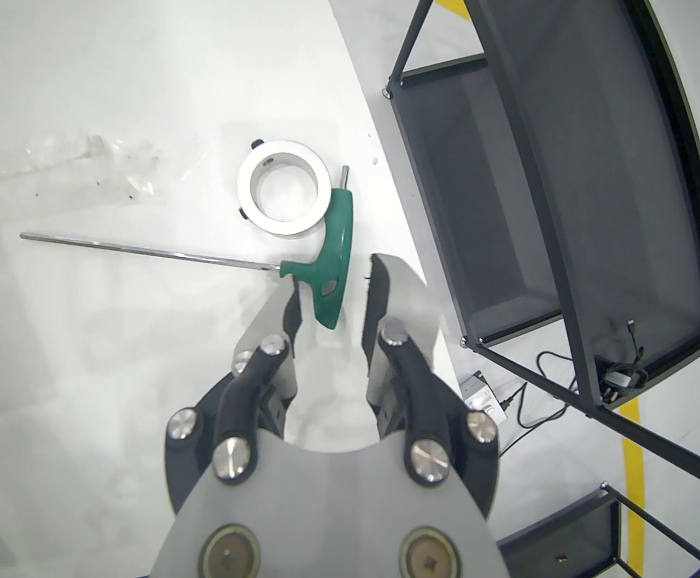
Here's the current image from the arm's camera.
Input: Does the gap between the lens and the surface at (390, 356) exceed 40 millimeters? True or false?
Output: true
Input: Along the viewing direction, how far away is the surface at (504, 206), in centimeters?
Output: 73.1 centimeters
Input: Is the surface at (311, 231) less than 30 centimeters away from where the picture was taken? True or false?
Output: true
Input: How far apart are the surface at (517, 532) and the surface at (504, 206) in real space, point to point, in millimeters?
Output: 1152 millimeters
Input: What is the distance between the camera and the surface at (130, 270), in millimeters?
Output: 146 millimeters
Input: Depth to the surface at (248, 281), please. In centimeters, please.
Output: 15.5 centimeters
